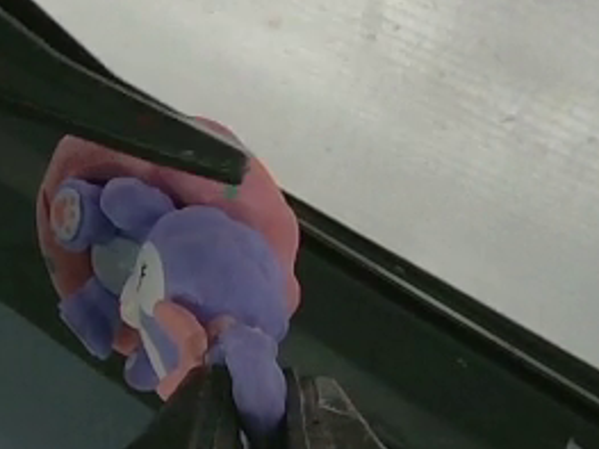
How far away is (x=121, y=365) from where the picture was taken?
0.48 metres

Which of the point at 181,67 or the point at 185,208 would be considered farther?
the point at 181,67

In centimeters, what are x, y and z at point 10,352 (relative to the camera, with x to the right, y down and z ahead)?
(-17.1, 7.5, 52.4)

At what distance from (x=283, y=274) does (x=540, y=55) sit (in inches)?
7.83

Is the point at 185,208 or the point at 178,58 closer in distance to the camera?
the point at 185,208

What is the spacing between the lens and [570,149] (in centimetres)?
34.3

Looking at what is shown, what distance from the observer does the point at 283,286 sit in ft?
0.57

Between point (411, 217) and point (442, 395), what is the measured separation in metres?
0.08

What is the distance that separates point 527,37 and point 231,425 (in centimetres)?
26.6

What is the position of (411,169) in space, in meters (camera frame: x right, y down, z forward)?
(0.046, -0.023, 0.375)

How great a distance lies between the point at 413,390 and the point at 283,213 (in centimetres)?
24.1

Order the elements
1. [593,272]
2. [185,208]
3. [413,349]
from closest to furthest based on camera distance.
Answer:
[185,208] → [593,272] → [413,349]

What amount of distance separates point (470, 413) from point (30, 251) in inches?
9.71

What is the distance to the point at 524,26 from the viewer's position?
33.5cm

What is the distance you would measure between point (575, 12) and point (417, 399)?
18.4 centimetres

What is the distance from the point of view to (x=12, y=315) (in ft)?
1.68

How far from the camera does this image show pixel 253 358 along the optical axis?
13.4 centimetres

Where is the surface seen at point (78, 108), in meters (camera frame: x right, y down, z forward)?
(-0.033, -0.017, 0.130)

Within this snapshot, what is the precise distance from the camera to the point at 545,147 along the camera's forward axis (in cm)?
34.7

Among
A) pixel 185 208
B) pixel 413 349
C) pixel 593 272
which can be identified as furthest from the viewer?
pixel 413 349

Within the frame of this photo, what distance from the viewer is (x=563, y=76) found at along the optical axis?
13.20 inches

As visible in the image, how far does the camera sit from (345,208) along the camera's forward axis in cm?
39.4
